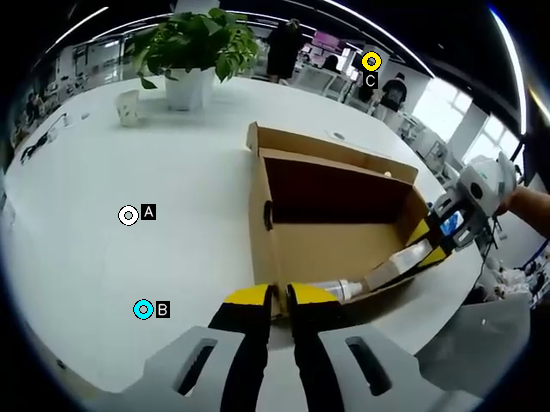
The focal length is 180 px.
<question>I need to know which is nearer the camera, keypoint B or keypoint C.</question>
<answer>keypoint B</answer>
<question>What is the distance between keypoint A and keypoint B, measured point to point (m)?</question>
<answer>0.129 metres</answer>
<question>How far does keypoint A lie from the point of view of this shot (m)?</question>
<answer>0.184 metres</answer>
